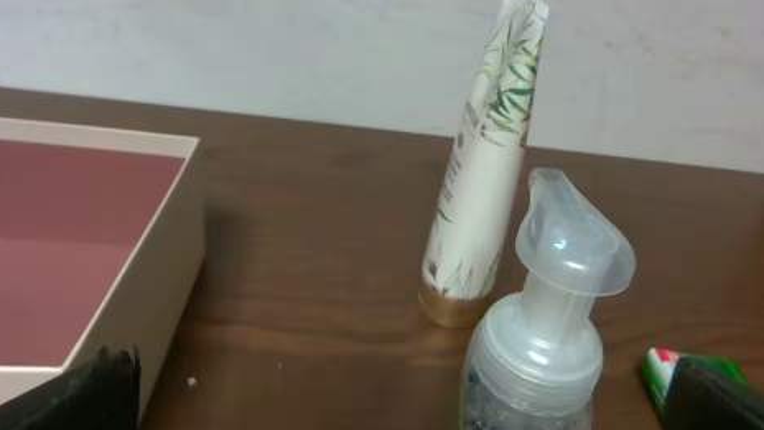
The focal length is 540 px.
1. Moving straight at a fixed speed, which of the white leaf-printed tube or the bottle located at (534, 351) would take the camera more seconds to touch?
the white leaf-printed tube
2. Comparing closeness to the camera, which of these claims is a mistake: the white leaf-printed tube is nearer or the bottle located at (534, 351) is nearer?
the white leaf-printed tube is nearer
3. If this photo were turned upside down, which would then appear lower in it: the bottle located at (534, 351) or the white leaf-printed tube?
the white leaf-printed tube
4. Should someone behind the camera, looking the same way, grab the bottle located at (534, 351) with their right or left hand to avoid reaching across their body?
right
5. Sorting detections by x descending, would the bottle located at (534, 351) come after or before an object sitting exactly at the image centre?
before
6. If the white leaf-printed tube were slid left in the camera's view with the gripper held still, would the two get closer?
yes
